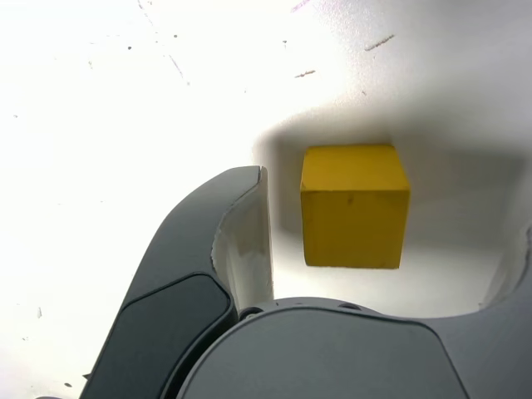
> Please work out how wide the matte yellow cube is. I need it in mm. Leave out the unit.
40
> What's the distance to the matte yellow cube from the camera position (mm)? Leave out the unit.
123
